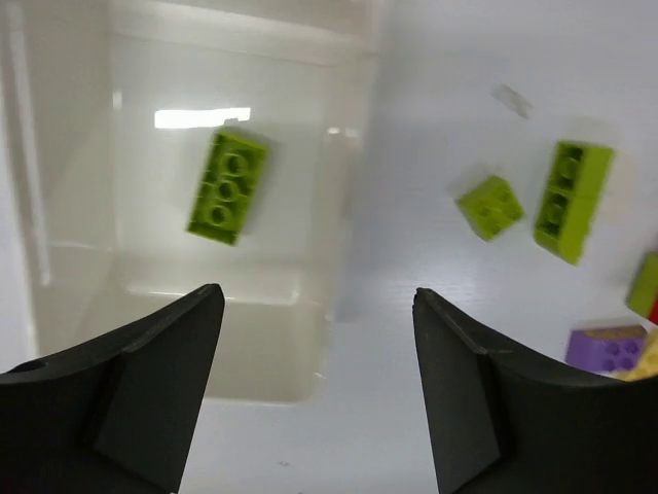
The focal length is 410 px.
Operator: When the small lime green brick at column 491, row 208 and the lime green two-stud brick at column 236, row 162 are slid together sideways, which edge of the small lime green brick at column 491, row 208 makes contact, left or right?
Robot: left
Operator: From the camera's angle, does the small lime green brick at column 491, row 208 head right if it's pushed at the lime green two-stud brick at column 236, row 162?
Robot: no
